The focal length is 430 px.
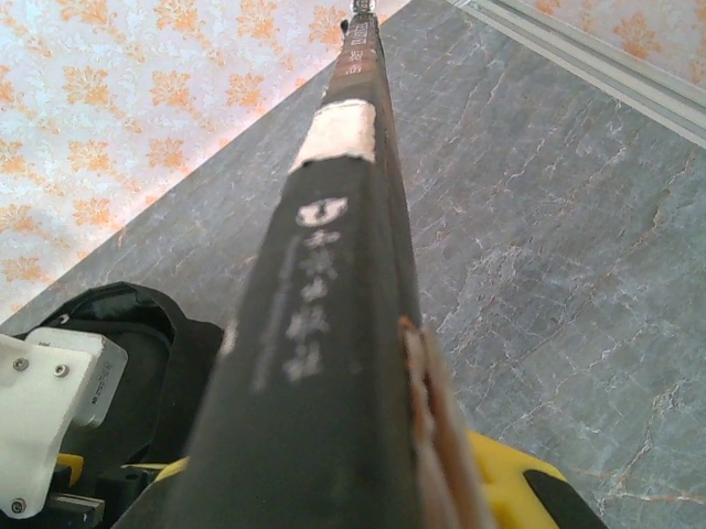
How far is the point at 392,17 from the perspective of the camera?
1.915 ft

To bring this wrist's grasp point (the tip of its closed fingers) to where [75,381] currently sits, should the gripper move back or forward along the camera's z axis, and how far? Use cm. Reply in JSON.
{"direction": "forward", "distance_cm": 9.6}

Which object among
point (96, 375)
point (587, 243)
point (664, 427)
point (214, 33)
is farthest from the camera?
point (214, 33)

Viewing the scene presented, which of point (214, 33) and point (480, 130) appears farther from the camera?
point (214, 33)

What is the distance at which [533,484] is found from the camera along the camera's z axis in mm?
60

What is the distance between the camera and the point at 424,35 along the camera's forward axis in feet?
1.755

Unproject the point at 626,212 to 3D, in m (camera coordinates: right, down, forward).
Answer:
(0.206, -0.037, 0.328)

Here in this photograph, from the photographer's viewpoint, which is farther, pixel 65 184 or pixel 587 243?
pixel 65 184

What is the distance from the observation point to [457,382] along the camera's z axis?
0.324 meters

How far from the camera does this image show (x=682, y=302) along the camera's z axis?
0.284 meters

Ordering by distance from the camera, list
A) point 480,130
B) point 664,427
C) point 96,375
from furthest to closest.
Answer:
point 480,130 > point 664,427 > point 96,375

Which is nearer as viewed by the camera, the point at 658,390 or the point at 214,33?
the point at 658,390

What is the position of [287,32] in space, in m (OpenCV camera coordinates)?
(-0.092, -0.300, 0.561)

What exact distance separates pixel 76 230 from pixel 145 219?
108 millimetres

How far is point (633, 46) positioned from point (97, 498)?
57.2cm

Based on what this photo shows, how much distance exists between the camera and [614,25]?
442mm

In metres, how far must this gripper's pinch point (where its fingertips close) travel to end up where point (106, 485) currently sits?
0.176

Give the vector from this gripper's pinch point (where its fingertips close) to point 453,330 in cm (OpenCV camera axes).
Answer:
(7.7, 2.0, 25.1)

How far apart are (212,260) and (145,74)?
0.247 metres

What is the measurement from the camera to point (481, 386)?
0.316 m

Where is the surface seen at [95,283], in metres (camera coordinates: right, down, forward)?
(-0.369, 0.032, 0.602)

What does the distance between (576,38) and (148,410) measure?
537 millimetres

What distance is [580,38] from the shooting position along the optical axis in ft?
1.428

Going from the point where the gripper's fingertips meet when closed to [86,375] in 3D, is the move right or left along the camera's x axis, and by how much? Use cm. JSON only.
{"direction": "left", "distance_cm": 12.2}

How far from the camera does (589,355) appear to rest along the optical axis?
294 millimetres

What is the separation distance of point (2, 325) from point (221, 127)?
46.4 centimetres

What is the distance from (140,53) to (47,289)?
38.7 cm
